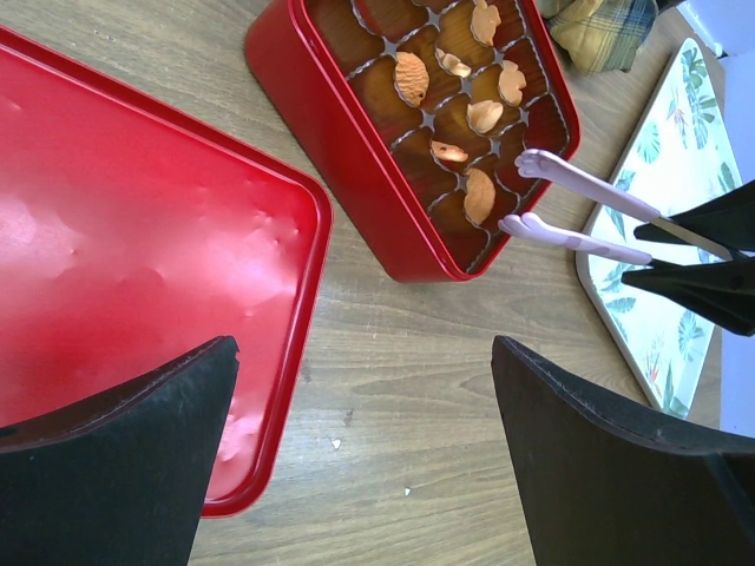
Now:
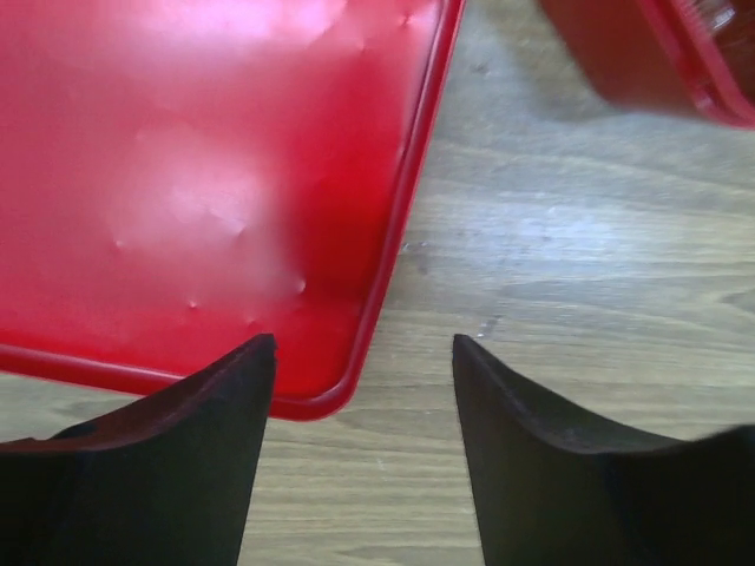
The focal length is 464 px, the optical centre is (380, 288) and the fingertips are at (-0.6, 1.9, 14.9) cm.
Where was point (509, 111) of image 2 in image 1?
[348, 280]
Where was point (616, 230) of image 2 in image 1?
[406, 347]
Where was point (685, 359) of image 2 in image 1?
[452, 426]
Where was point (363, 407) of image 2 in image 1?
[267, 502]
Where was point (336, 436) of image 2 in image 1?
[243, 540]
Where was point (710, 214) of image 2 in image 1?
[444, 336]
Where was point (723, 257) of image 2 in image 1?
[455, 360]
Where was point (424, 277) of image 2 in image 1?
[308, 383]
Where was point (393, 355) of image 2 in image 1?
[289, 448]
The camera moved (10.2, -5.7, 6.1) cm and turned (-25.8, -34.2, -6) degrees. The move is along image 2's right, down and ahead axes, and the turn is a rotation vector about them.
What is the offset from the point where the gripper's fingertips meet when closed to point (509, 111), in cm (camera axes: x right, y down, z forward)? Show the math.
Match in image 1: (348, 280)
Lens distortion: small
Corrected for the turn = (348, 280) rotated by (25.8, 34.2, 6) degrees = (689, 38)
Disparity in x = 689 - 509 = 180 px
Pixels from centre = 689 - 380 = 309 px
Depth = (focal length * move right - pixels from centre * move ahead) / disparity = (464 * 10.2 - 309 * 6.1) / 180 = (4732.8 - 1884.9) / 180 = 2847.9 / 180 = 15.8 cm
Right of the camera = (x - centre x) * depth / focal length = (509 - 380) * 15.8 / 464 = 4.4 cm
Down from the camera = (y - centre y) * depth / focal length = (111 - 288) * 15.8 / 464 = -6.0 cm
Offset = (right, down, depth) - fingertips = (4.4, -6.0, 15.8) - (-0.6, 1.9, 14.9) = (5.0, -7.9, 0.9) cm
Between the fingers? no
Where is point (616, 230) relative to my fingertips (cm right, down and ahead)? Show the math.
Match in image 1: (406, 347)
Lens distortion: small
Corrected for the turn = (406, 347) rotated by (25.8, 34.2, 6) degrees = (755, 134)
Disparity in x = 755 - 616 = 139 px
Pixels from centre = 755 - 380 = 375 px
Depth = (focal length * move right - pixels from centre * move ahead) / disparity = (464 * 10.2 - 375 * 6.1) / 139 = (4732.8 - 2287.5) / 139 = 2445.3 / 139 = 17.6 cm
Right of the camera = (x - centre x) * depth / focal length = (616 - 380) * 17.6 / 464 = 9.0 cm
Down from the camera = (y - centre y) * depth / focal length = (230 - 288) * 17.6 / 464 = -2.2 cm
Offset = (right, down, depth) - fingertips = (9.0, -2.2, 17.6) - (-0.6, 1.9, 14.9) = (9.6, -4.1, 2.7) cm
Between the fingers? no
